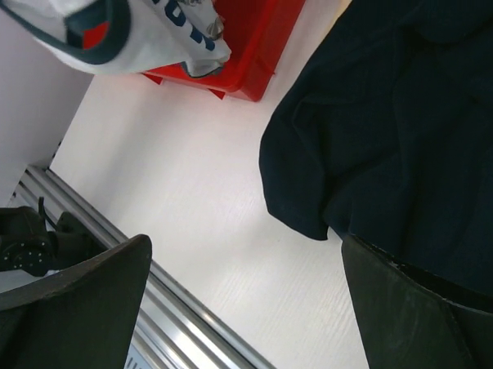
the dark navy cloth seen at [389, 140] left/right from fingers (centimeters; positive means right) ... 12.6
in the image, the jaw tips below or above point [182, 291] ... above
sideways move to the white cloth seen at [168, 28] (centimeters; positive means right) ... -6.4
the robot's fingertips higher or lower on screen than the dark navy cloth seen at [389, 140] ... lower
